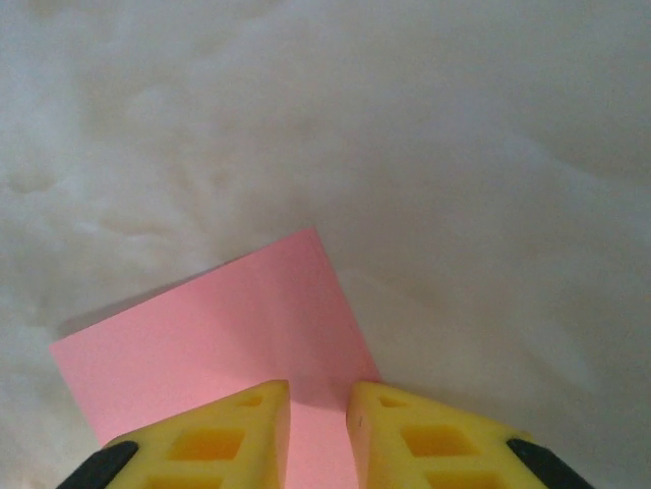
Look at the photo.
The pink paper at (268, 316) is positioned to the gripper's left.
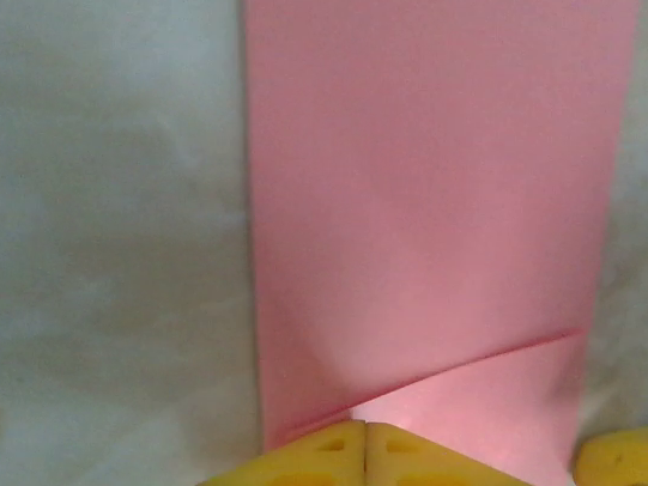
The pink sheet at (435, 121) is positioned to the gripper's right.
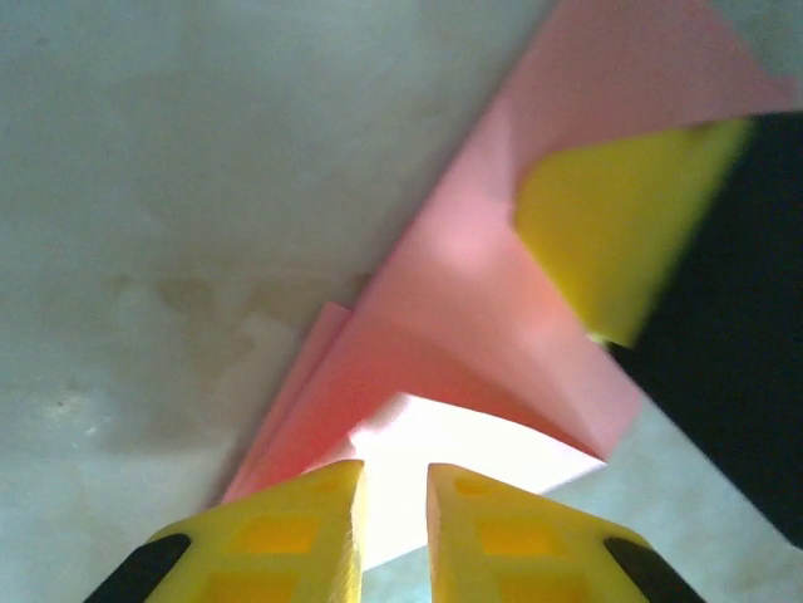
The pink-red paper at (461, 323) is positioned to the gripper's right.
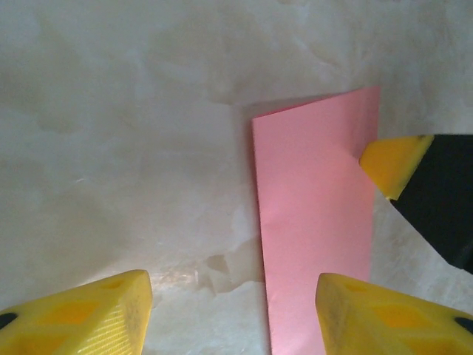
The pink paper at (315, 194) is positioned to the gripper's right.
